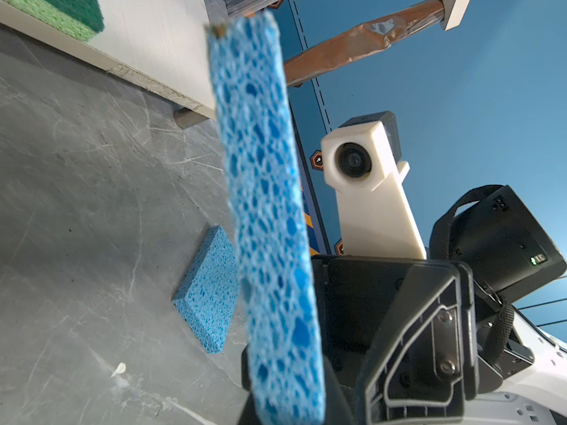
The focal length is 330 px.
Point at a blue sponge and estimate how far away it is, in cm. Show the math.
Pixel: (207, 294)
Edges: (195, 334), (225, 231)
Apparent size = √((225 - 195)² + (334 - 231)²) = 107 px
Real size ≈ 12.0 cm
Depth = focal length · real size / apparent size = 330 · 12.0 / 107 = 37.0 cm
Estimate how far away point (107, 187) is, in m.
0.284
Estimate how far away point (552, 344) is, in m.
0.317
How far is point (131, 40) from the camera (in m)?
0.264
